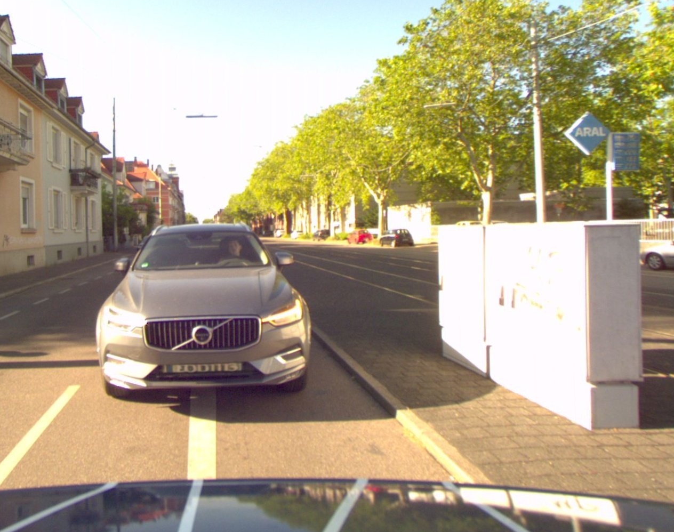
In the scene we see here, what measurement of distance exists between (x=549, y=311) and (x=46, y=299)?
1137cm

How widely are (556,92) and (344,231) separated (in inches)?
1705

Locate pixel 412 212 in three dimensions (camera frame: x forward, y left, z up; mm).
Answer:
(51187, -6489, 5246)

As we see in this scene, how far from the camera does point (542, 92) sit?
30.8m

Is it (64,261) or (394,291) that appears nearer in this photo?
(394,291)

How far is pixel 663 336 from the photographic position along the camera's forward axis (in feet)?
26.1

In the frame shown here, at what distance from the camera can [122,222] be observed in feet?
116

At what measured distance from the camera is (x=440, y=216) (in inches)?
1881

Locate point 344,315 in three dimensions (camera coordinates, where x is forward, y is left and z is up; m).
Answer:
(9.21, 0.00, -0.88)

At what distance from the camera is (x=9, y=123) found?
15310 millimetres

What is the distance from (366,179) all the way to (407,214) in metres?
6.23

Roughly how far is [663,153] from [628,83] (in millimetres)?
25172

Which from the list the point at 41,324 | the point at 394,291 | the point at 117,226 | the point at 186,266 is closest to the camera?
the point at 186,266

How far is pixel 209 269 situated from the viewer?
7.09 metres

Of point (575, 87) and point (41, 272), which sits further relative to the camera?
point (575, 87)

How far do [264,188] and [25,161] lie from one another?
6031 centimetres

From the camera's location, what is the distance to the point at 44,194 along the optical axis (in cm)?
1916

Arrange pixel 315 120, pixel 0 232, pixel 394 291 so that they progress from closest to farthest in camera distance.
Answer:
pixel 394 291
pixel 0 232
pixel 315 120

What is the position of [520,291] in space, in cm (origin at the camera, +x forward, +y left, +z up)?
(447, -135, -19)

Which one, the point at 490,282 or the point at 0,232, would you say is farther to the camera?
the point at 0,232

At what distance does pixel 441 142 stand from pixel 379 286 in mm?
25453

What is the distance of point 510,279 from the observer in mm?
4569

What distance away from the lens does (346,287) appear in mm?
13078
